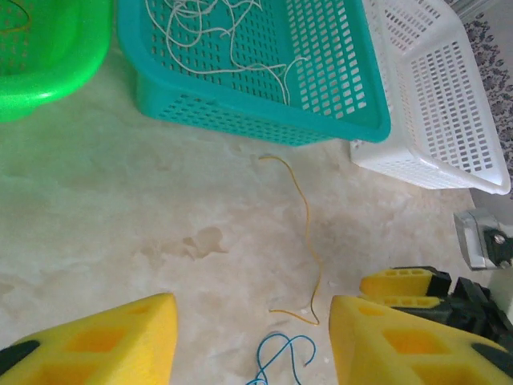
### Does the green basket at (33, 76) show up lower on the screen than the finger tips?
No.

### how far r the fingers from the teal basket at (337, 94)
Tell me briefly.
Something like 317 millimetres.

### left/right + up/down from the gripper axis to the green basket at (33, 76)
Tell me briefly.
Shift 112 millimetres to the left and 57 millimetres up.

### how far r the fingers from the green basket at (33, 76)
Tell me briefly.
Something like 160 millimetres.

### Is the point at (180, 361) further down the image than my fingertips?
Yes.

